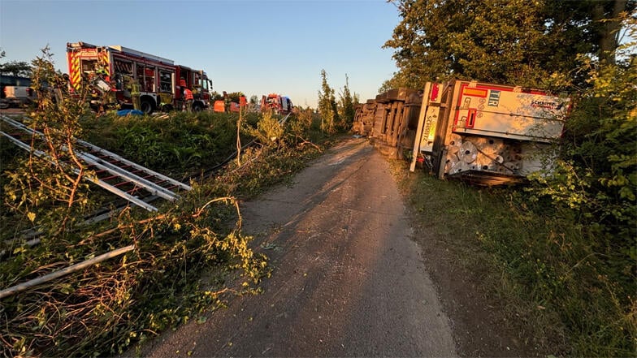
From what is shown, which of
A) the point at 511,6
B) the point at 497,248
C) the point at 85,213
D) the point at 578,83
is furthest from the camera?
the point at 511,6

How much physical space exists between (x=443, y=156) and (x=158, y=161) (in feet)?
22.7

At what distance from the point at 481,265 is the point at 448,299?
0.76m

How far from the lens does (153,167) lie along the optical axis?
22.1 feet

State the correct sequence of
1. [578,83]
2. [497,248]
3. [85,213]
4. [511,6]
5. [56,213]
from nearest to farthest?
1. [56,213]
2. [497,248]
3. [85,213]
4. [578,83]
5. [511,6]

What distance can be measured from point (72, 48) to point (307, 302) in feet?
50.8

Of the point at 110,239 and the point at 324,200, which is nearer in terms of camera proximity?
the point at 110,239

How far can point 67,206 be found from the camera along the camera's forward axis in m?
3.00

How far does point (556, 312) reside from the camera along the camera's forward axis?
2180mm

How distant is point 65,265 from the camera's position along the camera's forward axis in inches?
89.4

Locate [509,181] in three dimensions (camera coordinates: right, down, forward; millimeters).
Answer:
(3383, 43, 4656)

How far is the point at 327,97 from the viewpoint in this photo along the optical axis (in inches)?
687

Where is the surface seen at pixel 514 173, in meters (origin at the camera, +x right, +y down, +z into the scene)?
(3.82, -0.11, 5.12)

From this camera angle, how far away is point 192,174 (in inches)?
266

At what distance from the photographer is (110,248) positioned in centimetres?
253

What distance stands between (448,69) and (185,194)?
12905mm

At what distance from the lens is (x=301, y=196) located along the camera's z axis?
17.7 feet

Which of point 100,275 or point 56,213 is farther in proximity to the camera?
point 56,213

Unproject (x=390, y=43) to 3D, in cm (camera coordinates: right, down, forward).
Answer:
(373, -703, 1365)

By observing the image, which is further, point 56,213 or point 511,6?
point 511,6

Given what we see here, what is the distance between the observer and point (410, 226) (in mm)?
4074

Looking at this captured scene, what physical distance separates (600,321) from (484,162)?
3688 millimetres

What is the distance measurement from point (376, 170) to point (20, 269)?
22.7 ft
